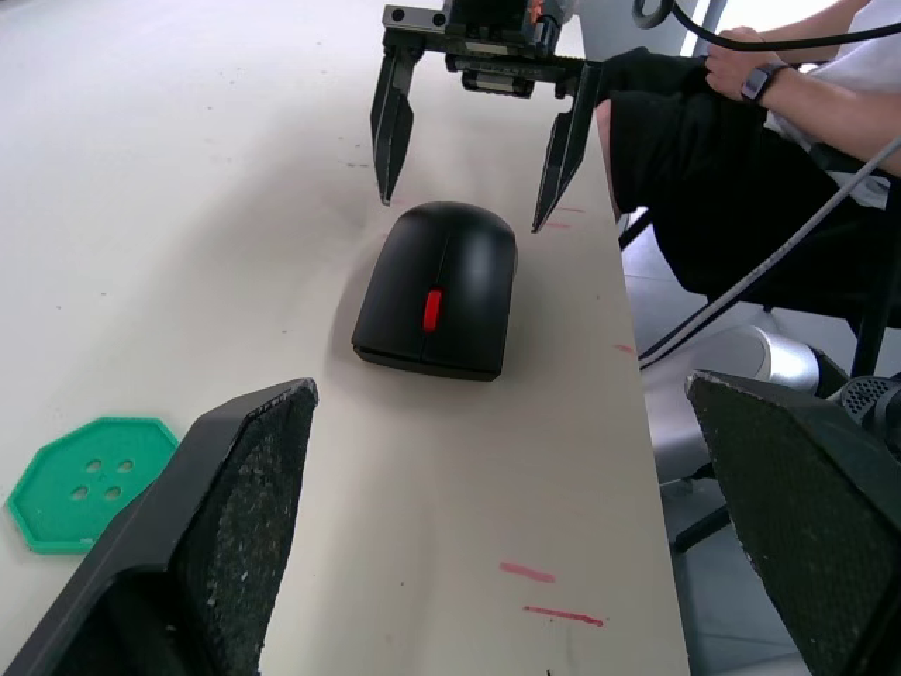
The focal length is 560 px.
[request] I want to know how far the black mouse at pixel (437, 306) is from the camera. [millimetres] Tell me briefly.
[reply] From the lens, the black mouse at pixel (437, 306) is about 217 millimetres away.
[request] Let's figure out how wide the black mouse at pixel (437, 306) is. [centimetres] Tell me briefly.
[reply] Width-wise, the black mouse at pixel (437, 306) comes in at 5.8 centimetres.
